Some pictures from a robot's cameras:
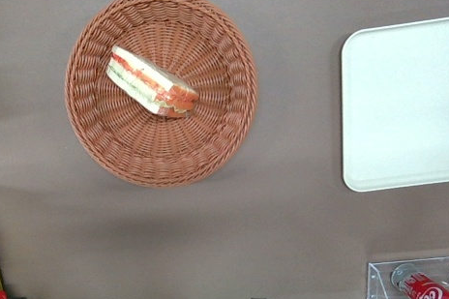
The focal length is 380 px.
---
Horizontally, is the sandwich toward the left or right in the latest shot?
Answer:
Left
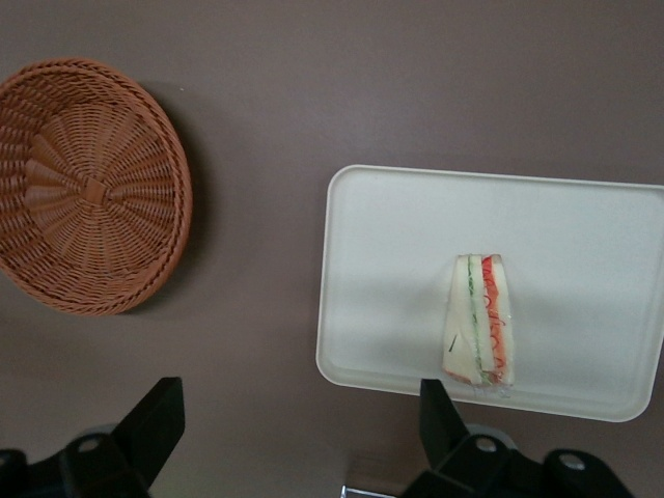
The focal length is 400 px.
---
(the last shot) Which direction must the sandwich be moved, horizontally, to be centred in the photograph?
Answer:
Left
